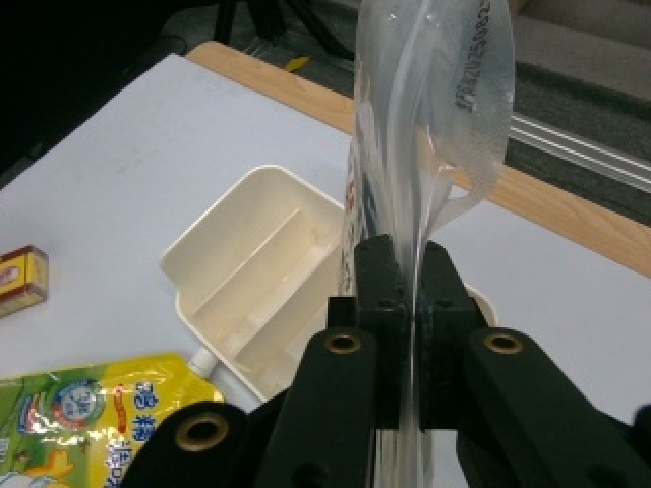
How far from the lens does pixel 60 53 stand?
1.374 meters

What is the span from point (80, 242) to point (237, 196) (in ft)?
0.769

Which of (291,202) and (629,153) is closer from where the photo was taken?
(291,202)

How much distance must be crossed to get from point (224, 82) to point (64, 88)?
113.3cm

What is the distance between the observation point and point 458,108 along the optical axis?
11.0 cm

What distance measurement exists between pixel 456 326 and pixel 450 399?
1.4 centimetres

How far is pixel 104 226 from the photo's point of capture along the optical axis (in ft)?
1.645

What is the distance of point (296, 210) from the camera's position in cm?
39.3

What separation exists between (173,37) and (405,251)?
1.918 metres

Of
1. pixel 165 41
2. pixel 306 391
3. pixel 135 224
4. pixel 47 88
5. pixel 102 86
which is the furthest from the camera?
pixel 165 41

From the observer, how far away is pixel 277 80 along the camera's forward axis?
58.9 cm

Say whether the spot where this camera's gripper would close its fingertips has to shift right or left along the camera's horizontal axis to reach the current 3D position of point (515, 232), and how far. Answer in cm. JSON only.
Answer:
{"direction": "right", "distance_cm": 15.7}

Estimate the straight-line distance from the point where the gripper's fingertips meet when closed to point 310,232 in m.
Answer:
0.297

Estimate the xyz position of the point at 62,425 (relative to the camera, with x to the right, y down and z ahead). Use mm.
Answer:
(-212, 148, 370)

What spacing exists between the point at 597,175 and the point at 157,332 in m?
1.093

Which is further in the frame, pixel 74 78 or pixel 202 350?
pixel 74 78

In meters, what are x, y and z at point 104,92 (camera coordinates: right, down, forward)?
(-0.755, -0.522, 1.567)

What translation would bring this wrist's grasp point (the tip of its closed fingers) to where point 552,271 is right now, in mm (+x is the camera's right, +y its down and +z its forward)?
(178, 15, 254)

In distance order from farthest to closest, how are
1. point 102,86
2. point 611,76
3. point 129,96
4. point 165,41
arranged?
point 165,41, point 102,86, point 611,76, point 129,96

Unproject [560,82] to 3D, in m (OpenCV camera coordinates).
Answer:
(0.694, -0.477, 1.249)

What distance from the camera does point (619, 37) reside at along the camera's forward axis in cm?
128.0

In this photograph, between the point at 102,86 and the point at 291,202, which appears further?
the point at 102,86

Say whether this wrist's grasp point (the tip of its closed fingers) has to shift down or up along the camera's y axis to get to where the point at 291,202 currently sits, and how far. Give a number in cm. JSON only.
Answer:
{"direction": "up", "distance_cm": 4.5}

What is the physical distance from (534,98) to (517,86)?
6.8 centimetres

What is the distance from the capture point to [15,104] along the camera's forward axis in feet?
4.394

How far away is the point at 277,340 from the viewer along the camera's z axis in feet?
1.177

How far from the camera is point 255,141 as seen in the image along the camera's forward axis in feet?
1.699
